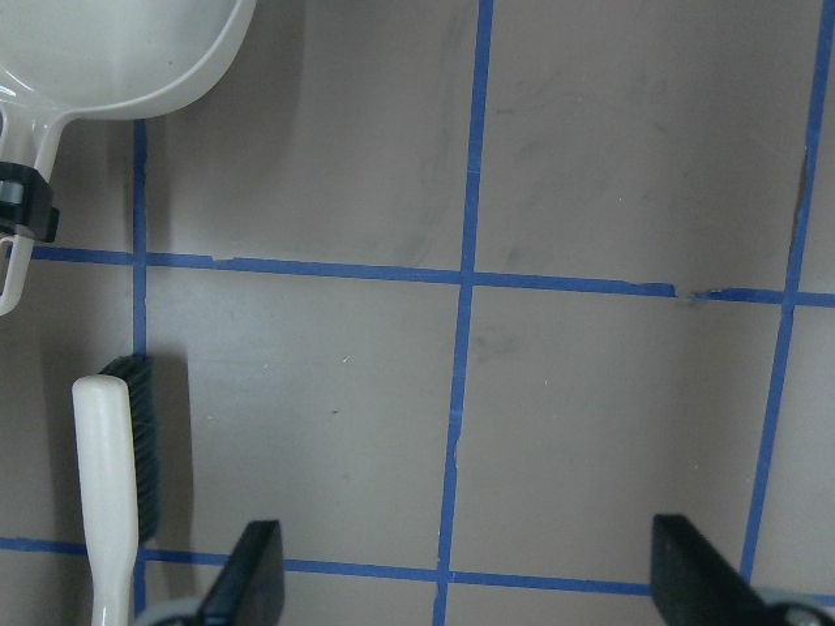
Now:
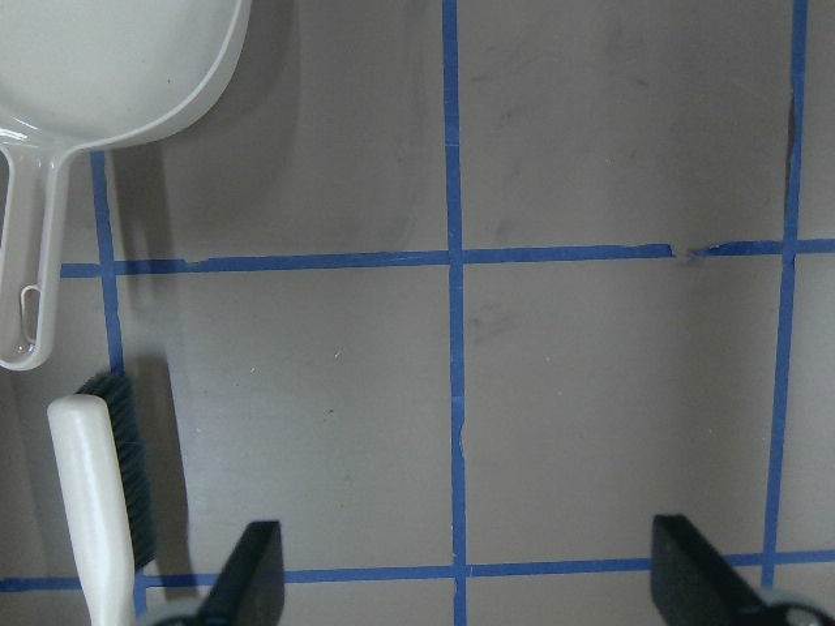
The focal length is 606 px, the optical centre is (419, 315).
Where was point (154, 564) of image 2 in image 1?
[156, 538]
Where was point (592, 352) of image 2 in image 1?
[589, 381]
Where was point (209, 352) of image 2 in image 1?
[226, 346]
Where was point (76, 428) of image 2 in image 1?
[97, 405]
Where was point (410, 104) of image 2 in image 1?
[437, 130]
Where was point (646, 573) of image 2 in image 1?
[622, 596]
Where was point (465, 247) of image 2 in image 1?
[476, 269]
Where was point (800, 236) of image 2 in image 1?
[801, 289]
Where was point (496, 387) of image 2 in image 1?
[494, 405]
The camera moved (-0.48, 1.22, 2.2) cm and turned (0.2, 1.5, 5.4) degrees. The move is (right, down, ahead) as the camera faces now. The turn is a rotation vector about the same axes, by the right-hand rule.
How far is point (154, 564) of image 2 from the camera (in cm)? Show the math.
Match in image 1: (156, 538)
Lens distortion: small
Corrected for the turn = (156, 538) rotated by (-0.2, -1.5, -5.4) degrees = (159, 568)
Shift in x = 159 - 154 = 5 px, too small to triangulate
Estimated depth ~ 46.2 cm
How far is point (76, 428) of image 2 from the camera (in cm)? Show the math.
Match in image 1: (97, 405)
Lens distortion: small
Corrected for the turn = (97, 405) rotated by (-0.2, -1.5, -5.4) degrees = (86, 440)
Shift in y = 440 - 428 = 12 px
Pixels from centre = 440 - 315 = 125 px
Depth = (focal length * move down - pixels from centre * move ahead) / shift = (606 * 1.22 - 125 * 2.2) / 12 = (739.32 - 275) / 12 = 464.32 / 12 = 38.7 cm
